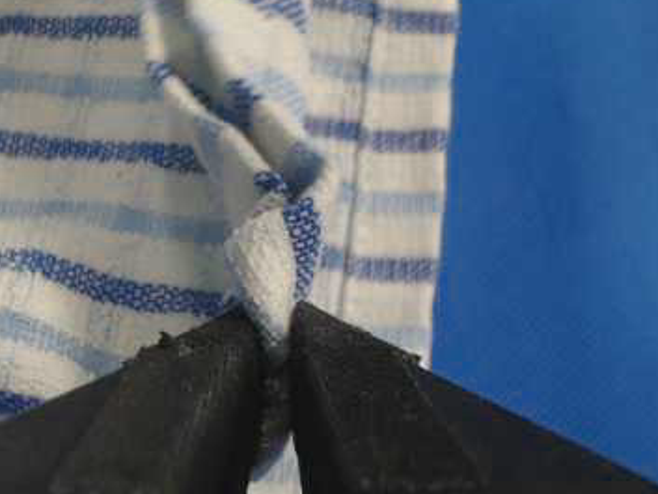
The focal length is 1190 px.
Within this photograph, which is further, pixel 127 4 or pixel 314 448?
pixel 127 4

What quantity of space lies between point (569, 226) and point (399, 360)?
0.119 m

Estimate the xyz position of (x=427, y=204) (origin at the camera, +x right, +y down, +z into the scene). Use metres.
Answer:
(0.018, -0.008, 0.222)

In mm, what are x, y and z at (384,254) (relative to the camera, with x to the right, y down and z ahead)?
(10, 1, 220)

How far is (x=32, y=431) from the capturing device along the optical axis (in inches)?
4.06

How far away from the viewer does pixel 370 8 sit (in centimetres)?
24.1

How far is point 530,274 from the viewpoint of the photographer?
23.9cm

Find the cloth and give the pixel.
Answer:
(267, 237)

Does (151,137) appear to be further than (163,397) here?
Yes

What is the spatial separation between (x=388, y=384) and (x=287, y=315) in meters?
0.025

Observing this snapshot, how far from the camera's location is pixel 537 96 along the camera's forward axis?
25.5 centimetres

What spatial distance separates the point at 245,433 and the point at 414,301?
0.079m

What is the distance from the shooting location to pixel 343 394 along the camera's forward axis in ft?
0.391

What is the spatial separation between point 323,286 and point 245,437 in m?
0.078

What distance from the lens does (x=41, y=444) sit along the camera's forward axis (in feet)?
0.328

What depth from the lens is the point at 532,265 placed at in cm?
23.9

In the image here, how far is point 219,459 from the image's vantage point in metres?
0.119

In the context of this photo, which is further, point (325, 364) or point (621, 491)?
point (325, 364)
